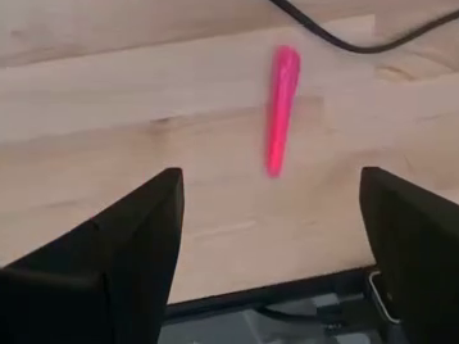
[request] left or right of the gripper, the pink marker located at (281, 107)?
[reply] right
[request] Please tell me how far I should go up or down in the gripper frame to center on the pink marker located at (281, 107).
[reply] down by 2.9 cm
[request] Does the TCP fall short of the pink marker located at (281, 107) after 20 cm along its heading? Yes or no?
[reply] no
